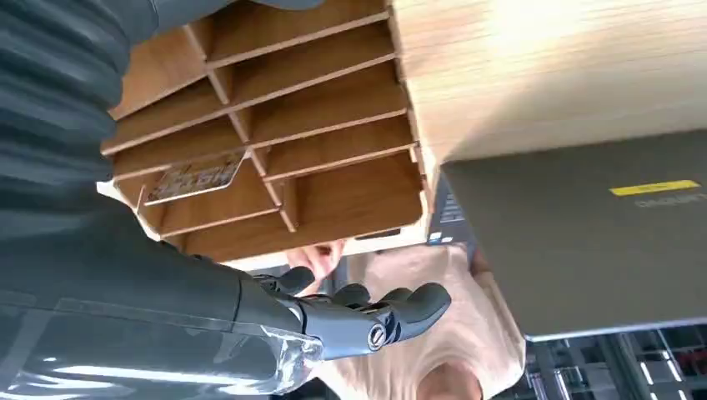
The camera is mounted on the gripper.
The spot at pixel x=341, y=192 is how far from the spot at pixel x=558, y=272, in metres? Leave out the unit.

0.173

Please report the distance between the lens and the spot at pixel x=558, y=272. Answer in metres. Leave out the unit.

0.266

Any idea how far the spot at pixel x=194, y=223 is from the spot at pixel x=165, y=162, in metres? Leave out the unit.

0.055

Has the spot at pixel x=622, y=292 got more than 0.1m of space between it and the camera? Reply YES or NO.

YES

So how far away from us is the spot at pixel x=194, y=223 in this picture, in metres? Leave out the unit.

0.269

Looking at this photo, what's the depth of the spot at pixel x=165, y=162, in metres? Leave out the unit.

0.234

